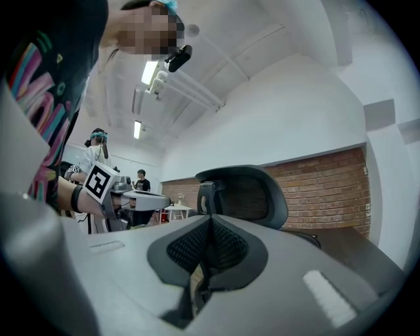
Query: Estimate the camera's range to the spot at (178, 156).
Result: around 3005 mm
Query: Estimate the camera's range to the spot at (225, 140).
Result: around 1567 mm
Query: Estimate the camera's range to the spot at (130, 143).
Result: around 3688 mm
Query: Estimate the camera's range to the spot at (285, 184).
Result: around 853 mm
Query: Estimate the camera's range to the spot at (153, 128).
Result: around 3047 mm
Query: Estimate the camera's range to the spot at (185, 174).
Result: around 2373 mm
